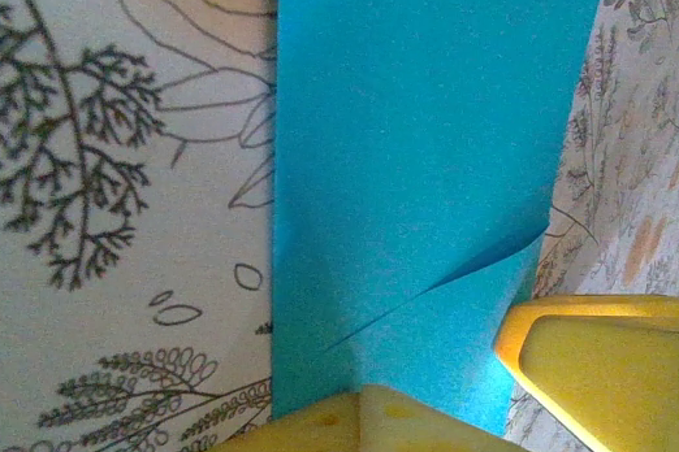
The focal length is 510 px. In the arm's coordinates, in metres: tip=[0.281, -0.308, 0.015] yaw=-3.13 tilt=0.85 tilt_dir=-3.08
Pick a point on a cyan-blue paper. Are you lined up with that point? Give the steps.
Cyan-blue paper: pixel (432, 31)
Spot straight below the gripper: (352, 409)
Offset right in the image: about 0.018 m
Offset up in the image: about 0.066 m
Image right, in the arm's axes = (cos(yaw), sin(yaw)) = (cos(-3.13), sin(-3.13)) = (-1.000, -0.012)
Image up, in the arm's axes = (-sin(yaw), cos(yaw)) = (0.012, -1.000)
Move = offset right * image right + offset up * image up = 0.018 * (-1.000, -0.012) + 0.066 * (0.012, -1.000) = (-0.017, -0.066) m
Goal = tip + move = (0.281, -0.308) + (-0.017, -0.066) = (0.264, -0.374) m
Length of the move = sqrt((-0.017)^2 + (-0.066)^2) = 0.068 m
Lined up (within 0.02 m)? 0.068 >= 0.02, so no
